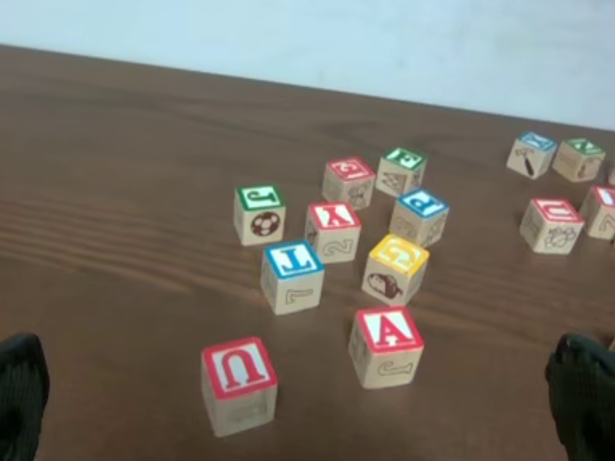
Is the gap between the fingertips and the cube seen at [293, 265] smaller than 9 centimetres? Yes or no?
no

What's the sideways correction so the jaws line up with the block seen at [238, 376]?
2.6 centimetres left

Please tell me how far I should go up or down in the gripper frame to center on the block seen at [238, 376].
11.9 centimetres down

What advance is still needed to bring the fingertips level with the block seen at [238, 376]?
10.9 centimetres

